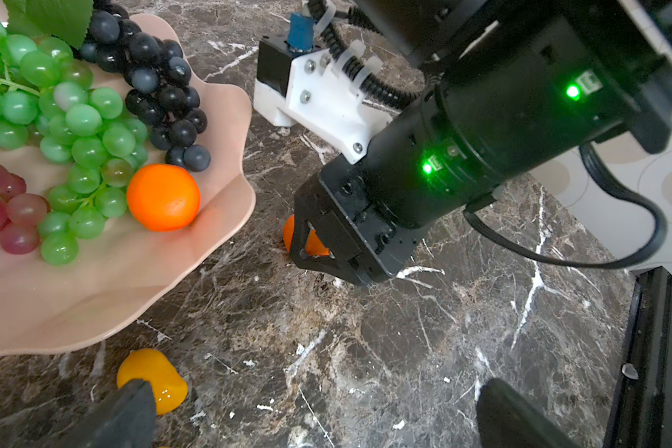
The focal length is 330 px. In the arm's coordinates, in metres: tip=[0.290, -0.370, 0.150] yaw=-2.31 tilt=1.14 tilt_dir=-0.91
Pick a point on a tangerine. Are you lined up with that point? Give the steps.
Tangerine: at (161, 190)
Going straight down, the gripper lands at: (233, 444)
Offset right in the image ≈ -0.069 m
Offset up in the image ≈ 0.121 m
Image right, in the arm's axes = (cos(yaw), sin(yaw)) = (cos(-2.31), sin(-2.31)) = (-0.674, -0.739)
Image up, in the arm's axes = (-sin(yaw), cos(yaw)) = (0.739, -0.674)
Move = offset right * image right + offset up * image up = -0.069 * (-0.674, -0.739) + 0.121 * (0.739, -0.674) = (0.136, -0.031) m
Target = tip + move = (0.290, -0.370) + (0.136, -0.031) = (0.426, -0.401) m
Length of the move = sqrt(0.136^2 + (-0.031)^2) = 0.139 m
Lined up (within 0.02 m)? 0.139 >= 0.02, so no
